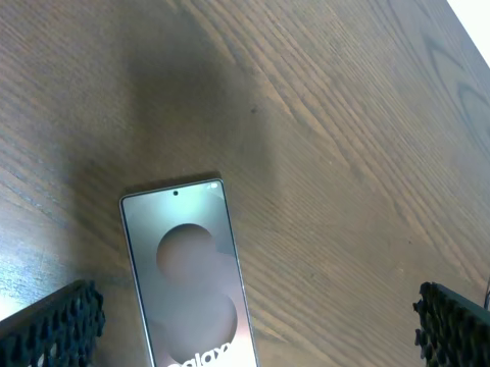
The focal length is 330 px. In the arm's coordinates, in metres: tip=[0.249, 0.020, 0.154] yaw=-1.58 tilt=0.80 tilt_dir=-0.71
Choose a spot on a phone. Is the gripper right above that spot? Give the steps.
Phone: pixel (177, 220)
Spot straight below the gripper: (136, 257)
Offset right in the picture: about 0.026 m
Offset up in the picture: about 0.025 m
Picture right, in the arm's axes = (cos(yaw), sin(yaw)) = (cos(-1.58), sin(-1.58)) = (-0.009, -1.000)
Picture up, in the arm's axes = (-sin(yaw), cos(yaw)) = (1.000, -0.009)
Move = offset right * picture right + offset up * picture up = 0.026 * (-0.009, -1.000) + 0.025 * (1.000, -0.009) = (0.025, -0.026) m
New position = tip + move = (0.249, 0.020) + (0.025, -0.026) = (0.274, -0.006) m
Length of the move = sqrt(0.025^2 + (-0.026)^2) = 0.036 m
Lined up (within 0.02 m)? 0.036 >= 0.02, so no
